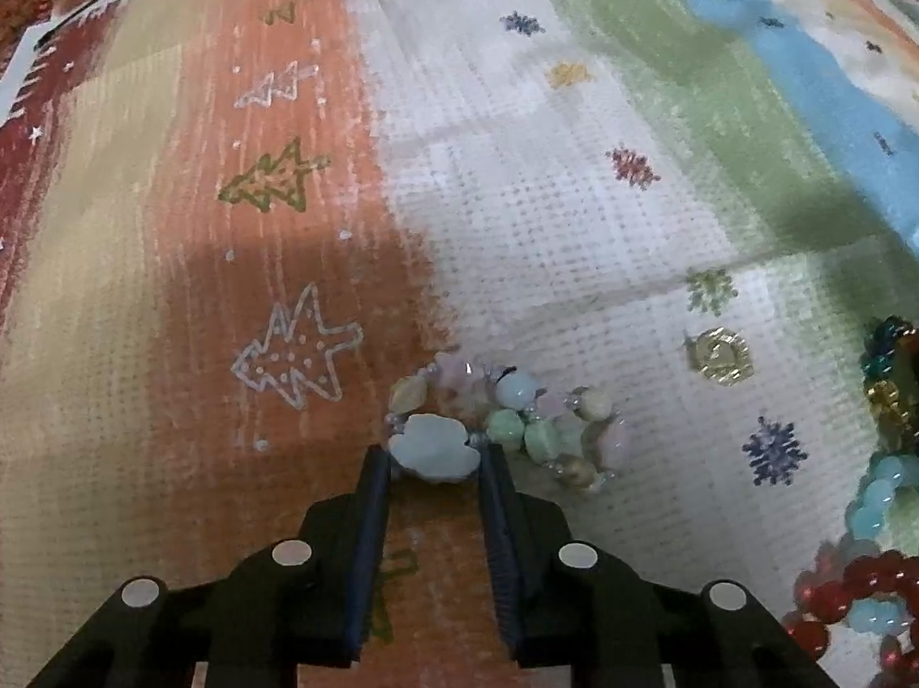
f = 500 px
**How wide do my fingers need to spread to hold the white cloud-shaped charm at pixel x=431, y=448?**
2.1cm

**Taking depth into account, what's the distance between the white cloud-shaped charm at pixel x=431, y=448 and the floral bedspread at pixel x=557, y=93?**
16.0cm

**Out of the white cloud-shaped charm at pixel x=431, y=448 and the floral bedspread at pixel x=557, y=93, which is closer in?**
The white cloud-shaped charm

